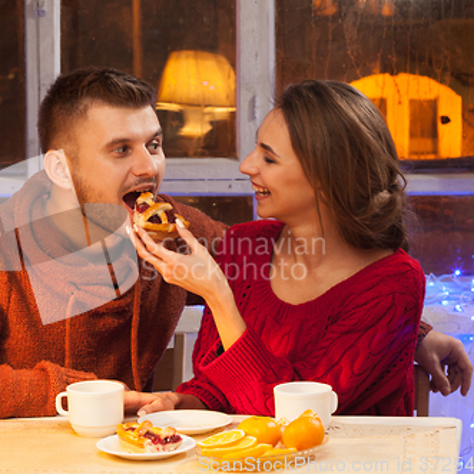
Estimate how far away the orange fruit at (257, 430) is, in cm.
227.0
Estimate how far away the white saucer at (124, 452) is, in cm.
229.5
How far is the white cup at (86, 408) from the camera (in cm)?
235.7
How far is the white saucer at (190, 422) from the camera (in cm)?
243.5
